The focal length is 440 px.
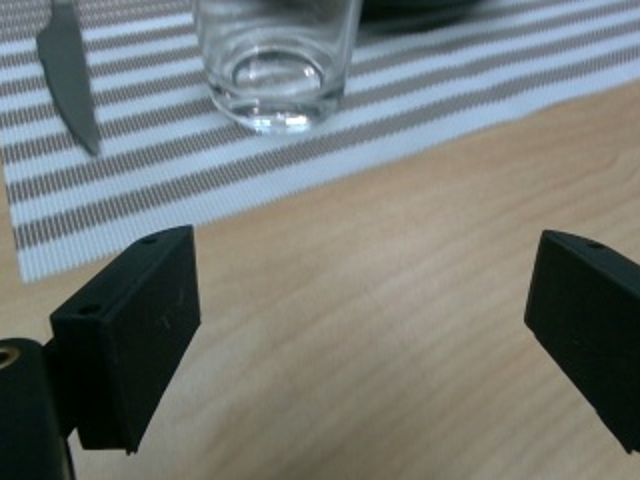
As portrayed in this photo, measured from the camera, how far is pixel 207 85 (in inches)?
8.37

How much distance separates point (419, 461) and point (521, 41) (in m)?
0.249

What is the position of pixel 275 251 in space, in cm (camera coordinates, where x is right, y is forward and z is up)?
(-1.6, 15.9, -0.4)

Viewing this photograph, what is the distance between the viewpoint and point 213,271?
0.152 meters

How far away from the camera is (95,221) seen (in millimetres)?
161

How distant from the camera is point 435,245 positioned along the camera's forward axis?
166mm

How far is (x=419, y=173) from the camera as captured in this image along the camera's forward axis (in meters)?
0.188

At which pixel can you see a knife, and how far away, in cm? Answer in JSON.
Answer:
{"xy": [69, 69], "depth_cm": 20.9}

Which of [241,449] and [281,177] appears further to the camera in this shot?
[281,177]

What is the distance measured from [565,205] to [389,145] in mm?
80

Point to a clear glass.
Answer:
[277, 61]

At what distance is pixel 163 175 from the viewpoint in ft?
0.579

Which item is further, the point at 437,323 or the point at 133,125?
the point at 133,125

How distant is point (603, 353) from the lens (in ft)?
0.254

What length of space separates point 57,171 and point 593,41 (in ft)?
1.010

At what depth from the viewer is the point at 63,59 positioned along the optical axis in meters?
0.213

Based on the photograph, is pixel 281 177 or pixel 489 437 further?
pixel 281 177

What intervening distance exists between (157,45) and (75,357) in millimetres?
209

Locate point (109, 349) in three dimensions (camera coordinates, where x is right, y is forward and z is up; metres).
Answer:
(-0.032, 0.066, -0.016)
